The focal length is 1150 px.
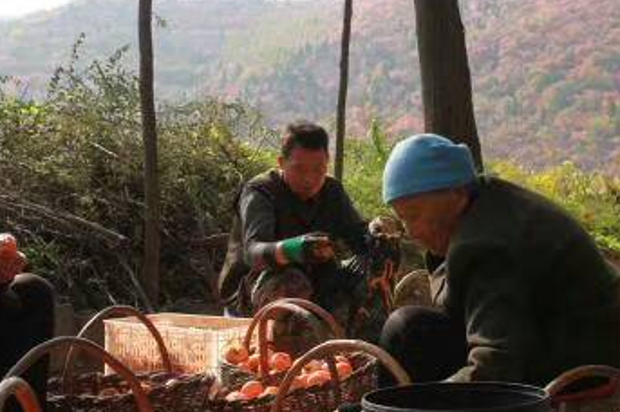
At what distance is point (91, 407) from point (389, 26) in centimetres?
6256

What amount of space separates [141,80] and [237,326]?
2005 mm

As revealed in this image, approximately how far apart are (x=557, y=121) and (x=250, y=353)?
44.7 m

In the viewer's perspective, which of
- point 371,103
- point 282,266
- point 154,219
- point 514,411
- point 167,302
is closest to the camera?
point 514,411

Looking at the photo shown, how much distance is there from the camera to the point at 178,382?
4277 millimetres

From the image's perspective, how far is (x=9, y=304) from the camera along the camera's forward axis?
4.01 metres

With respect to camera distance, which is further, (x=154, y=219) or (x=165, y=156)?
(x=165, y=156)

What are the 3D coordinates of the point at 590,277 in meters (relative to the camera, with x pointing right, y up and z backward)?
(0.87, -0.22, -3.52)

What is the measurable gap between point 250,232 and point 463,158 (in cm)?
239

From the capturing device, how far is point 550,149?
150ft

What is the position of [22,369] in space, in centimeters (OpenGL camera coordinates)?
(-73, -41, -296)

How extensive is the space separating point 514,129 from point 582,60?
25.4 feet

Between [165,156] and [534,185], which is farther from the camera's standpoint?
[534,185]

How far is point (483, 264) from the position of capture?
332 cm

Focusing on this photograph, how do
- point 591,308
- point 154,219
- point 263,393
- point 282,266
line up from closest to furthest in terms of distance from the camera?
1. point 591,308
2. point 263,393
3. point 282,266
4. point 154,219

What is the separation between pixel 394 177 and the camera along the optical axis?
3521 mm

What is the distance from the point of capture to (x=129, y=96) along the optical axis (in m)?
9.54

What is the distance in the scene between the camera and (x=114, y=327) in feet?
18.8

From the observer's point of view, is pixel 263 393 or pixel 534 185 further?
pixel 534 185

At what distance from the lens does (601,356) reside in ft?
11.6

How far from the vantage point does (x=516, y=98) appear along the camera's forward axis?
50.6 m

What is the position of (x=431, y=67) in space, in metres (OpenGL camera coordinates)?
(0.80, 0.91, -7.50)

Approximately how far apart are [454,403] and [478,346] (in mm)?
533
